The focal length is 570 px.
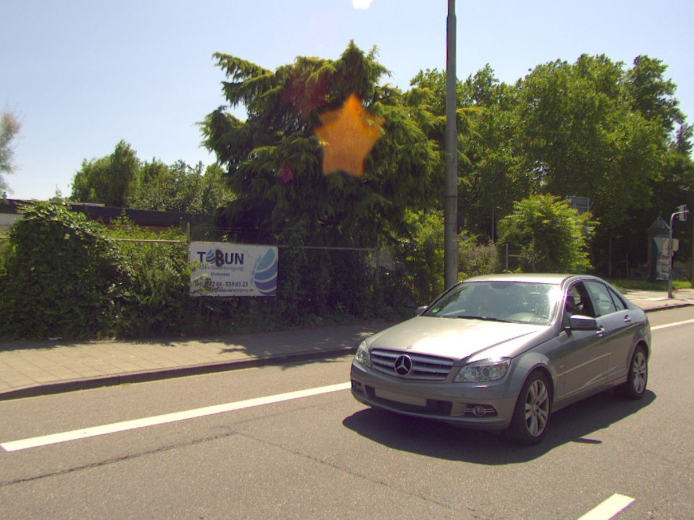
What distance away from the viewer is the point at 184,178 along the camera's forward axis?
40226mm

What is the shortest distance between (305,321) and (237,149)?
466 centimetres

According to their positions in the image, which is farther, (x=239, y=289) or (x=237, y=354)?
(x=239, y=289)

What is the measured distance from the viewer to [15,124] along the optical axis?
10410mm

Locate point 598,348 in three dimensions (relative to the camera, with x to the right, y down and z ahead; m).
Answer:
(2.44, 0.85, 6.08)

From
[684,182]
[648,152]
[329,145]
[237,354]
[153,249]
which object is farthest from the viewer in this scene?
[684,182]

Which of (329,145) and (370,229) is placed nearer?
(329,145)

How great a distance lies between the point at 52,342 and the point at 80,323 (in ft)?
2.17

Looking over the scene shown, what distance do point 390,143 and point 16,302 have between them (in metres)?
8.67

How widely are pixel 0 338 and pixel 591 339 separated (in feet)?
29.1

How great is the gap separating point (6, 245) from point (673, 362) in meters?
11.5

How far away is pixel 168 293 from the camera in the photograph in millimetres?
10205

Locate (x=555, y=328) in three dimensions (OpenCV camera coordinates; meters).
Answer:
(1.86, 0.60, 5.54)

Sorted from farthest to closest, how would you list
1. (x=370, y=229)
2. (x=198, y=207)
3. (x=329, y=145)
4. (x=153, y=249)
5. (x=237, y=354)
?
1. (x=198, y=207)
2. (x=370, y=229)
3. (x=329, y=145)
4. (x=153, y=249)
5. (x=237, y=354)

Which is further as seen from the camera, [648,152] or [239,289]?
[648,152]

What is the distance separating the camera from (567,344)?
5.70m

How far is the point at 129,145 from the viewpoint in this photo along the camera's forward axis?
142ft

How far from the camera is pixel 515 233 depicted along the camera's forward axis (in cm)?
2198

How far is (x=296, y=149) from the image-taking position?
12103mm

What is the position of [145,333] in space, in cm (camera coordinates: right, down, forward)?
(-362, 128, 982)

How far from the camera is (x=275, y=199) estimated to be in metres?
12.6

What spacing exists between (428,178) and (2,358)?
11.1 m

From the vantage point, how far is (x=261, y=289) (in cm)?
1150
